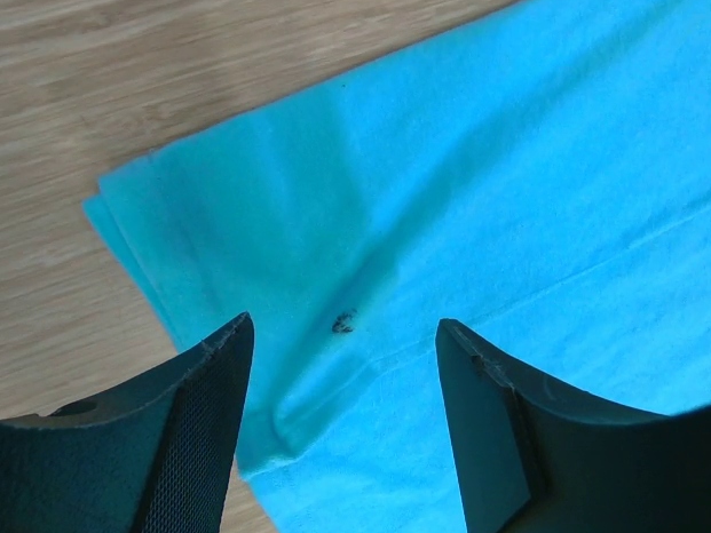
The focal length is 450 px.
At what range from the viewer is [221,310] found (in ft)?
0.598

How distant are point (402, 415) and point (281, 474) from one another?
63 millimetres

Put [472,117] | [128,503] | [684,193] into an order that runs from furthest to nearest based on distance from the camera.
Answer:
[684,193]
[472,117]
[128,503]

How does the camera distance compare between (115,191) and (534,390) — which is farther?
(115,191)

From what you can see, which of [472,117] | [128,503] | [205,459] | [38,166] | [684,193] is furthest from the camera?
[684,193]

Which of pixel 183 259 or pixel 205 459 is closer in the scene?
pixel 205 459

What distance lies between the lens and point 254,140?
16.6cm

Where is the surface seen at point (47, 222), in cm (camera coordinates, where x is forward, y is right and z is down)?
(16.1, -11.1, -1.6)

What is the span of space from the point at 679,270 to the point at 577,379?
75mm

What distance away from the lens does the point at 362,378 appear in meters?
0.205

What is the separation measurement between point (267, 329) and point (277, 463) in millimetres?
65

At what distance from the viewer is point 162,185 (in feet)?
0.540

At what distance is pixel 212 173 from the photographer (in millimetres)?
167

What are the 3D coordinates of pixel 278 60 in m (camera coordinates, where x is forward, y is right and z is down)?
(0.163, -0.028, -0.075)

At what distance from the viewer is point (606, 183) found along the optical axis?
20.3 cm

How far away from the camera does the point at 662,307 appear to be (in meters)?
0.230

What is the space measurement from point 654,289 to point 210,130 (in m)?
0.223

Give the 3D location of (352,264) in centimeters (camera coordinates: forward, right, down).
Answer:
(18.9, -0.1, -0.1)

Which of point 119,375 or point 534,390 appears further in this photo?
point 119,375

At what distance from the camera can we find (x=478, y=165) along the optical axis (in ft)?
0.613

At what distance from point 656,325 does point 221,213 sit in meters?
0.224

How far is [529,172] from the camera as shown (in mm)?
193

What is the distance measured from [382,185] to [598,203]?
0.339ft
